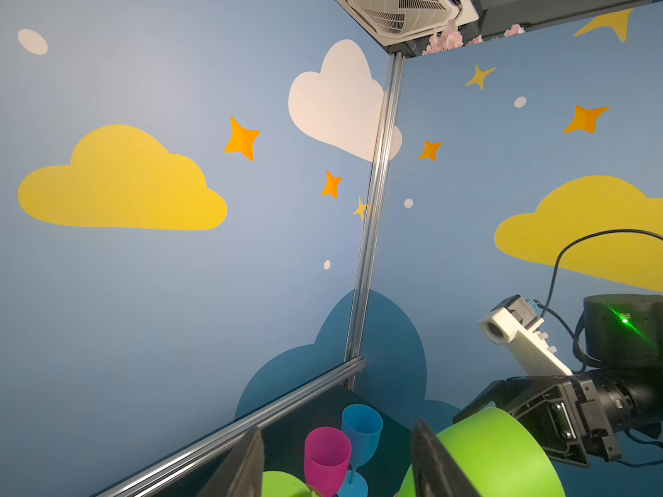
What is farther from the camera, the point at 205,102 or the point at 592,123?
the point at 592,123

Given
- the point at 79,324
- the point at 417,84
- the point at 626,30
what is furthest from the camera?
the point at 417,84

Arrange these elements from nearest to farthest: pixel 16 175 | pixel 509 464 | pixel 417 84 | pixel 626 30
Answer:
pixel 509 464
pixel 16 175
pixel 626 30
pixel 417 84

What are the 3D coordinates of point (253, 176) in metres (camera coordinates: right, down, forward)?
(-0.147, -0.122, 0.543)

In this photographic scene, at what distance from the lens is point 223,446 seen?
22.02 inches

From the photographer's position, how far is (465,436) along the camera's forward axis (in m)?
0.201

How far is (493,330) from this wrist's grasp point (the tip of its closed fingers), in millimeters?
274

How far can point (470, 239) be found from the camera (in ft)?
2.244

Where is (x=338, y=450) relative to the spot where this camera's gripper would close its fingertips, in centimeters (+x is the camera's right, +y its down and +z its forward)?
(1.2, 28.9, 39.6)

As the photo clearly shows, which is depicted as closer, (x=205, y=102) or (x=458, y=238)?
(x=205, y=102)

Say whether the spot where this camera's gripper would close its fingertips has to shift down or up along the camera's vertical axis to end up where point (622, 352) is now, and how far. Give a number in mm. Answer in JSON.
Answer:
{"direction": "down", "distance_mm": 35}

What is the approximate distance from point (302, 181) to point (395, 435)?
0.665 meters

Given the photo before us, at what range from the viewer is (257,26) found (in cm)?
49.9

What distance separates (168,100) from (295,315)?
0.475 metres

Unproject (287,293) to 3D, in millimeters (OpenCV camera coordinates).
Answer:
(-106, 104, 665)

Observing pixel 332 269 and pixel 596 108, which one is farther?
pixel 332 269

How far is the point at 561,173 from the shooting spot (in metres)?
0.572

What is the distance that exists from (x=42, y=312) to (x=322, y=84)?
0.592 metres

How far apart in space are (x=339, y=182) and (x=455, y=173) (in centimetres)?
28.8

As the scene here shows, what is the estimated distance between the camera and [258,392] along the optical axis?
656 mm

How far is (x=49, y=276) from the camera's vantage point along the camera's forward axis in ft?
1.159

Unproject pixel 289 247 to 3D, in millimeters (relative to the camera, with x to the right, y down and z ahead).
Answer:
(-95, 4, 643)

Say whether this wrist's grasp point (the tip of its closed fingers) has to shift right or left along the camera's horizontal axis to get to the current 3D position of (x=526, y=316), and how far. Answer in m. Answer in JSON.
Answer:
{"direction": "right", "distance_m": 0.202}

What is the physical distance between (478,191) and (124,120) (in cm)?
68.2

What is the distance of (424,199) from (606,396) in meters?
0.568

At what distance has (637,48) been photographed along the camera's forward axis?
51.1 cm

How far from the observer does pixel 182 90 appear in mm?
432
